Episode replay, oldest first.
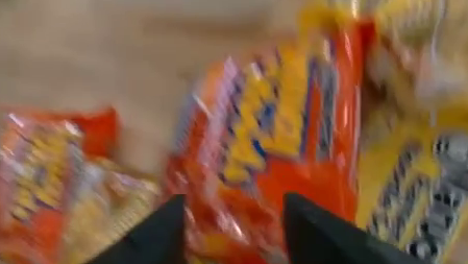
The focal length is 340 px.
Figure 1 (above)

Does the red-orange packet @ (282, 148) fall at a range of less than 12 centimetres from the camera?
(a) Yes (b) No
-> (b)
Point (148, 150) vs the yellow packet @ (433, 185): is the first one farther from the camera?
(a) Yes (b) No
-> (a)
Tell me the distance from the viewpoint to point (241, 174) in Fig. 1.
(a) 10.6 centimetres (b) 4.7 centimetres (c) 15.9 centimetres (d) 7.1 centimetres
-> (c)
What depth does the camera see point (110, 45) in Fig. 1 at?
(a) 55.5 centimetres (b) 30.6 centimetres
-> (b)
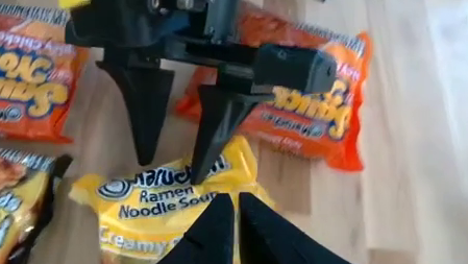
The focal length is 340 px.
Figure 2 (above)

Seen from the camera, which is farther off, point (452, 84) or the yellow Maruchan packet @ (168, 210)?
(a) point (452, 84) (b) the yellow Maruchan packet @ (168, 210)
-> (a)
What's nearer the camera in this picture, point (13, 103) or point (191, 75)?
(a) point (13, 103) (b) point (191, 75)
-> (a)
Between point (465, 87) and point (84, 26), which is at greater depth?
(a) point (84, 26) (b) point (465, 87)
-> (b)
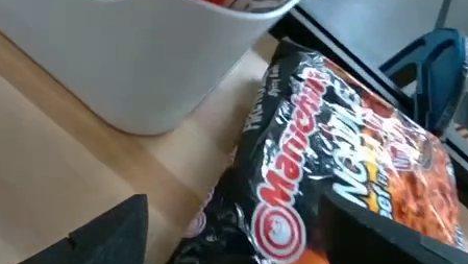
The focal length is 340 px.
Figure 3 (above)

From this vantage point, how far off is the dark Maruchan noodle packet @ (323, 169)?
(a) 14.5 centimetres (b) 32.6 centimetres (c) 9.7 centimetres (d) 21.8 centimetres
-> (a)
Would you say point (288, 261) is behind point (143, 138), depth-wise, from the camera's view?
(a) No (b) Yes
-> (a)
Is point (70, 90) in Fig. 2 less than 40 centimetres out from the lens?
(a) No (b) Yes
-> (b)
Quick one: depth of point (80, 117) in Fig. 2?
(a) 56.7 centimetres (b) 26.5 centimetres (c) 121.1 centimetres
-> (b)
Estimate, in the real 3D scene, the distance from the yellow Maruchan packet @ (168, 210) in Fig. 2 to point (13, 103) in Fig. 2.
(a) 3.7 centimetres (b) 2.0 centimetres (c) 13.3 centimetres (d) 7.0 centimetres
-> (c)
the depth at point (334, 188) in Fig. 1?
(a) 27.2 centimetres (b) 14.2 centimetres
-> (b)
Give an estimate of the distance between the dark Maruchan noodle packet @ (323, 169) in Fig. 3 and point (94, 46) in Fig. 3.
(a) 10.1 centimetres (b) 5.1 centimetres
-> (a)
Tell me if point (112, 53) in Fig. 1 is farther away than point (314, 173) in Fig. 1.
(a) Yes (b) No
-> (a)
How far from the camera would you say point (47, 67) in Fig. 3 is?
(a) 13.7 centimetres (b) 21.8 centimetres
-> (a)
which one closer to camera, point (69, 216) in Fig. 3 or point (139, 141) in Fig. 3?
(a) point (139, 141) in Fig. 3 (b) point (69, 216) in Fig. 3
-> (b)
